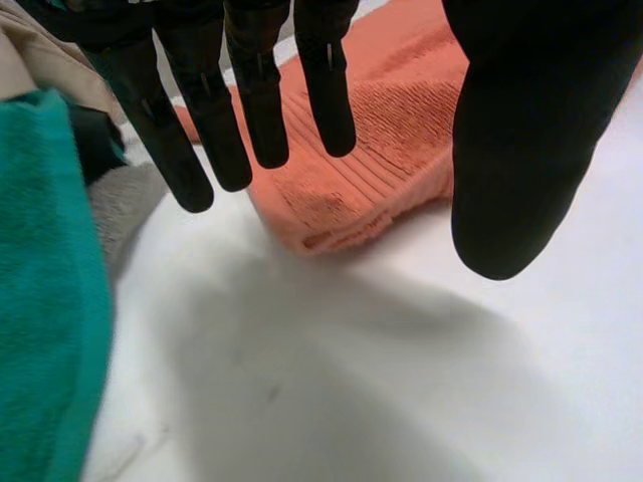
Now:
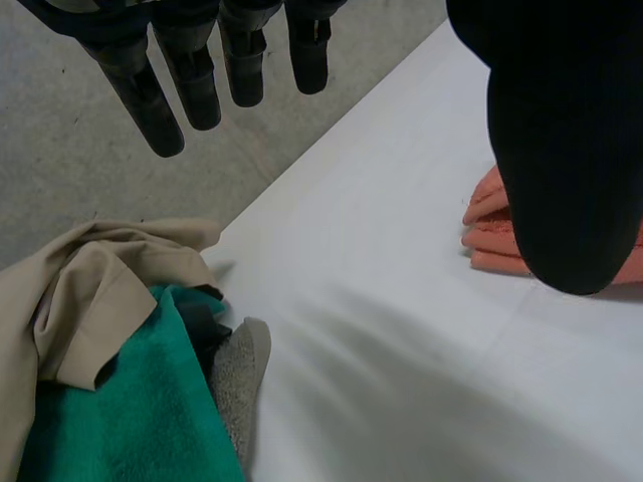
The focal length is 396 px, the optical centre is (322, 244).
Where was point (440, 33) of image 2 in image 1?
out of view
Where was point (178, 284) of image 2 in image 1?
[70, 97]
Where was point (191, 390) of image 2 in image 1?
[60, 171]
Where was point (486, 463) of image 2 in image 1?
[371, 253]
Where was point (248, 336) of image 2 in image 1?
[144, 170]
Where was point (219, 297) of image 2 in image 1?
[120, 147]
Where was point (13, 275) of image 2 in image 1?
out of view
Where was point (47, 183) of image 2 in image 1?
out of view
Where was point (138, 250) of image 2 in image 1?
[22, 35]
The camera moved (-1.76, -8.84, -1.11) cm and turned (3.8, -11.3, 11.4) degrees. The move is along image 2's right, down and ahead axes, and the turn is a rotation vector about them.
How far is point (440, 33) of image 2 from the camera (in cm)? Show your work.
In image 1: out of view, so can't triangulate
Depth ~ 78.9 cm
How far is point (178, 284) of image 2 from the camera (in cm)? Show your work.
In image 1: (70, 97)
Lens distortion: small
Corrected for the turn = (70, 97) rotated by (-3.8, 11.3, -11.4) degrees = (153, 178)
Parallax in y = 178 - 284 = -106 px
Pixels from centre = 178 - 244 = -66 px
Depth = (focal length * move down - pixels from centre * move ahead) / parallax = (396 * (-8.84) - (-66) * (-1.11)) / (-106) = (-3500.64 - 73.26) / (-106) = -3573.9 / (-106) = 33.7 cm
